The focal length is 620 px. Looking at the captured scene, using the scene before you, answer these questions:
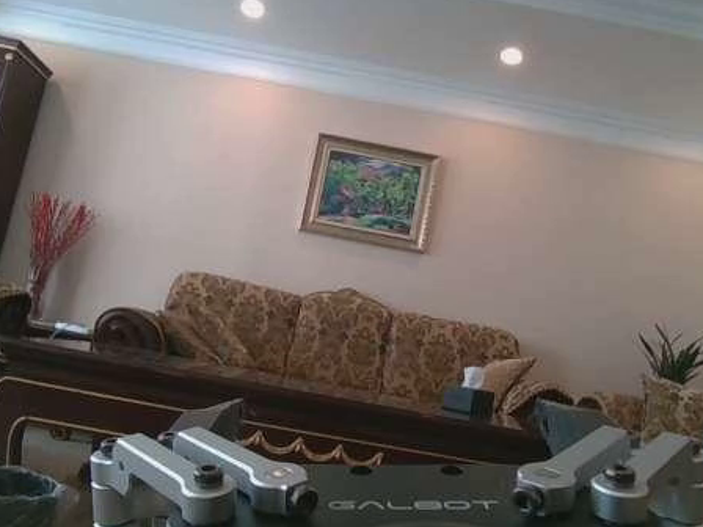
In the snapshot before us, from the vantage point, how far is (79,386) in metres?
1.607

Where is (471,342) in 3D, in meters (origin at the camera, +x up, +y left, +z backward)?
(-0.445, -0.672, -3.426)

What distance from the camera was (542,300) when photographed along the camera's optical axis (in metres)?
3.790

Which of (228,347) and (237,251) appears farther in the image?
(237,251)

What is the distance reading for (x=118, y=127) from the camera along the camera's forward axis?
389.4 centimetres

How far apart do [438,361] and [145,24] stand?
2.812 meters

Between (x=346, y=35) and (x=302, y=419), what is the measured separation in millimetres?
2708

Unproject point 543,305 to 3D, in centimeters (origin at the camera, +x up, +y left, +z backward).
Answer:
(-25.9, -119.2, -378.4)

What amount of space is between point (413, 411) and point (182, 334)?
1.651 m

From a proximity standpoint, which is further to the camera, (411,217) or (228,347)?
(411,217)

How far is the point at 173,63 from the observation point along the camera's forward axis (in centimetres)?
397.5

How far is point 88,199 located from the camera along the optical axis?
3.818 m

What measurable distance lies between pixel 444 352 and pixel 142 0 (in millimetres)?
2751

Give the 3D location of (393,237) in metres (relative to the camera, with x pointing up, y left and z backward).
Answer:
(0.160, -0.259, -3.829)

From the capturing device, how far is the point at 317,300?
11.601 ft

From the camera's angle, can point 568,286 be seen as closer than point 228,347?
No

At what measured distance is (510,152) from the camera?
3.942 m

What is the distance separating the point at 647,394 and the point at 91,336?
240.3 centimetres

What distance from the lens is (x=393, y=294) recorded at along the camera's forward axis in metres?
3.779

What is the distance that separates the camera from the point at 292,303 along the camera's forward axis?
3514 millimetres

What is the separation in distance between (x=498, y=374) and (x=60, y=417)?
2.092 m
